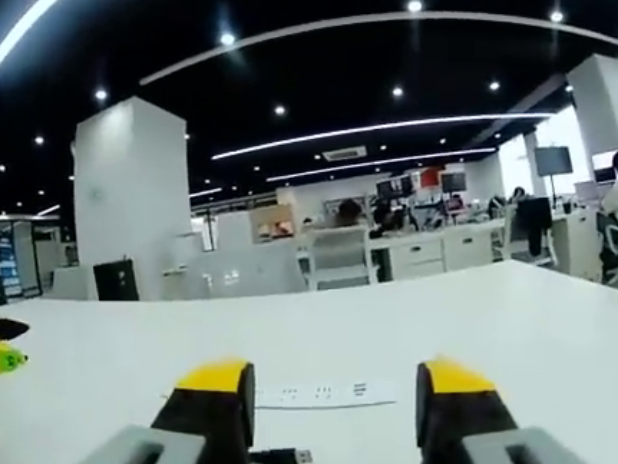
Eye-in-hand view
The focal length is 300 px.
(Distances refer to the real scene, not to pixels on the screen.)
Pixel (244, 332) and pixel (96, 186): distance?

9.2 feet

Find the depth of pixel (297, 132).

15.3 feet

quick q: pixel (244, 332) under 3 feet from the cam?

Yes

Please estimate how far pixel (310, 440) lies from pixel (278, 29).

8.9 feet

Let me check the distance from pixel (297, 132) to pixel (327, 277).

10.4 feet

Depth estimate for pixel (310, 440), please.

0.8 feet

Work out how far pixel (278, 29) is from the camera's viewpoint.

7.0 feet

